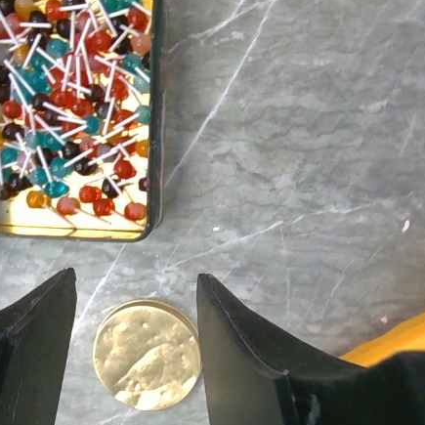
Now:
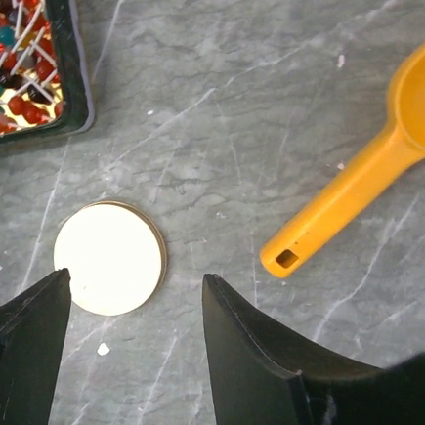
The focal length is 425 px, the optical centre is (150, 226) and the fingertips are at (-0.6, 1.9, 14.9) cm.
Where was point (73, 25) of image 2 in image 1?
[160, 132]
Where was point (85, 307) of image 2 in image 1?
[112, 393]
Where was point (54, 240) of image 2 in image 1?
[95, 325]
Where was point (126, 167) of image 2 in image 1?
[181, 273]
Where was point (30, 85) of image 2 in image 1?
[105, 179]
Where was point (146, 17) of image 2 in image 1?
[231, 138]
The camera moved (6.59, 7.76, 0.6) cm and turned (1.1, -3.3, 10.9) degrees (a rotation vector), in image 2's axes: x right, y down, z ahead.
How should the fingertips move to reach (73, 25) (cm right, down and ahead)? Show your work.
In image 1: (160, 132)
Lens distortion: small
With the camera's turn undone = (160, 132) rotated by (-1.1, 3.3, -10.9) degrees = (167, 138)
Disparity in y = 138 − 25 = 113 px
Pixels from centre = 138 − 226 = -88 px
Depth = (focal length × move down − pixels from centre × move ahead) ÷ disparity = (425 × 7.76 − (-88) × 0.6) ÷ 113 = (3298 − (-52.8)) ÷ 113 = 3350.8 ÷ 113 = 29.7 cm
Right of the camera = (x − centre x) × depth ÷ focal length = (73 − 150) × 29.7 ÷ 425 = -5.4 cm
Down from the camera = (y − centre y) × depth ÷ focal length = (25 − 226) × 29.7 ÷ 425 = -14.0 cm
Offset = (right, down, depth) − fingertips = (-5.4, -14.0, 29.7) − (-0.6, 1.9, 14.9) = (-4.8, -15.9, 14.8) cm
Would closing now pinch that exact spot? no
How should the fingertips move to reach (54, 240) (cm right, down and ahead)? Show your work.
In image 1: (95, 325)
Lens distortion: small
With the camera's turn undone = (95, 325) rotated by (-1.1, 3.3, -10.9) degrees = (140, 339)
Disparity in y = 339 − 240 = 99 px
Pixels from centre = 339 − 226 = 113 px
Depth = (focal length × move down − pixels from centre × move ahead) ÷ disparity = (425 × 7.76 − 113 × 0.6) ÷ 99 = (3298 − 67.8) ÷ 99 = 3230.2 ÷ 99 = 32.6 cm
Right of the camera = (x − centre x) × depth ÷ focal length = (54 − 150) × 32.6 ÷ 425 = -7.4 cm
Down from the camera = (y − centre y) × depth ÷ focal length = (240 − 226) × 32.6 ÷ 425 = 1.1 cm
Offset = (right, down, depth) − fingertips = (-7.4, 1.1, 32.6) − (-0.6, 1.9, 14.9) = (-6.8, -0.8, 17.7) cm
Would closing now pinch that exact spot? no
